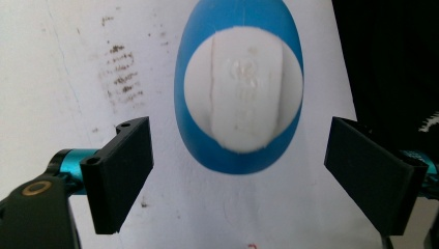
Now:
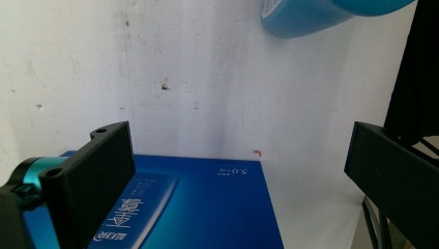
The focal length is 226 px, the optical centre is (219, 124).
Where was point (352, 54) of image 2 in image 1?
[309, 129]
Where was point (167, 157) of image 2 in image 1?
out of view
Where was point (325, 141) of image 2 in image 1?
[317, 216]
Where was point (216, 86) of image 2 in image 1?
[192, 191]
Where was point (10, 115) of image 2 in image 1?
out of view
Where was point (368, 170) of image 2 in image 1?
on the gripper
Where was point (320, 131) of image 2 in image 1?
[307, 207]
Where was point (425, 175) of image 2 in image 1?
on the gripper
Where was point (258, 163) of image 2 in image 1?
out of view
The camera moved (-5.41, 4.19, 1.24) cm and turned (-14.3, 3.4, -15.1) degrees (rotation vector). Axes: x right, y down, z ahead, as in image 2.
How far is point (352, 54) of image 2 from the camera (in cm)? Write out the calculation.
Match in image 1: (309, 129)
Lens distortion: small
Corrected for the turn = (309, 129) rotated by (14.3, -3.4, 15.1) degrees = (298, 95)
Parallax in x = 298 - 352 = -54 px
Pixels from centre = 298 - 219 = 79 px
Depth = (focal length * move right - pixels from centre * move ahead) / parallax = (226 * (-5.41) - 79 * 1.24) / (-54) = (-1222.66 - 97.96) / (-54) = -1320.62 / (-54) = 24.5 cm
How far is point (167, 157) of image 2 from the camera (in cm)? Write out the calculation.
Match in image 1: out of view, so can't triangulate
Estimated depth ~ 27.8 cm
